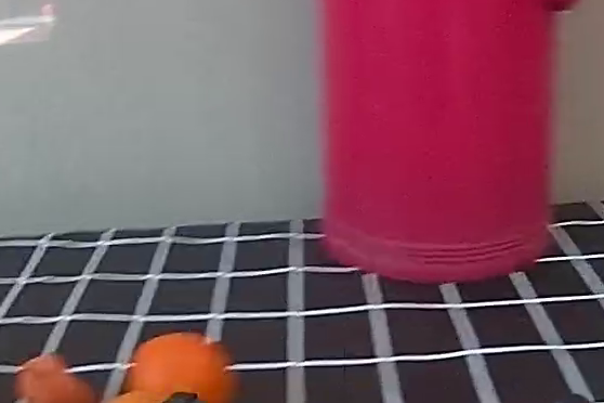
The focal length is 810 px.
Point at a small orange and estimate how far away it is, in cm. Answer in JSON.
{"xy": [167, 364], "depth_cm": 28.3}
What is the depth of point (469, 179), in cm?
40.8
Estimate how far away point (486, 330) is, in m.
0.371
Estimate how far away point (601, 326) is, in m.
0.372
